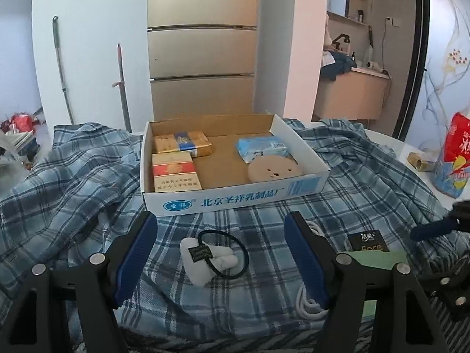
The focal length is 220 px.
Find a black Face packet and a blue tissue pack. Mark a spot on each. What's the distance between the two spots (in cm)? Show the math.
Black Face packet: pixel (367, 240), depth ~ 18.5 cm
Blue tissue pack: pixel (252, 147), depth ~ 33.6 cm
Offset across the image ~ 15.0 cm
Depth offset = 33.6 - 18.5 = 15.1 cm
Straight-line distance = sqrt(offset across the image**2 + depth offset**2) = sqrt(15.0**2 + 15.1**2) = 21.3 cm
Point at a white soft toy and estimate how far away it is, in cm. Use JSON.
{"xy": [199, 272], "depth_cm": 16.3}
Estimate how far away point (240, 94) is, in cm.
110.0
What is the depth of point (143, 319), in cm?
13.6
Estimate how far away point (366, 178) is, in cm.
31.1
